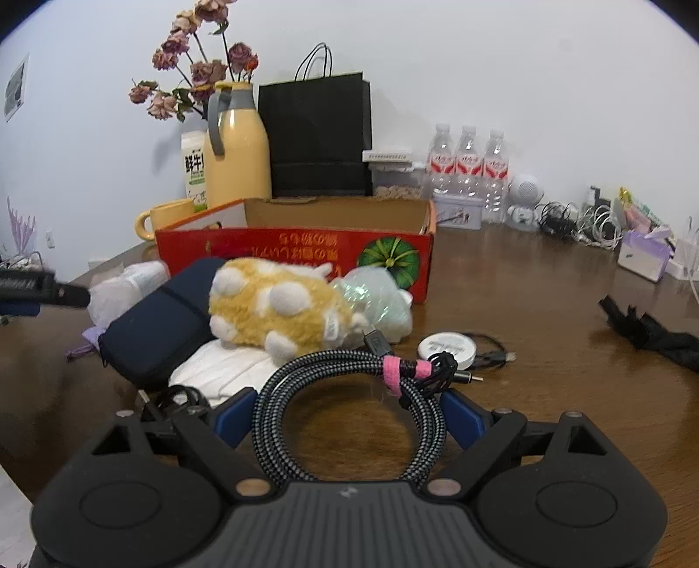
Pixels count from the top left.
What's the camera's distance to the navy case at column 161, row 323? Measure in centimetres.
20.9
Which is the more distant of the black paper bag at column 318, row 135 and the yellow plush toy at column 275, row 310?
black paper bag
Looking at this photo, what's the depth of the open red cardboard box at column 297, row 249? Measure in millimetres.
308
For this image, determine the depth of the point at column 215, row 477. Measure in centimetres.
5.9
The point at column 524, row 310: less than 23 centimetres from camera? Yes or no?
no
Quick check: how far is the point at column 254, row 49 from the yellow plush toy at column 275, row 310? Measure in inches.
33.5
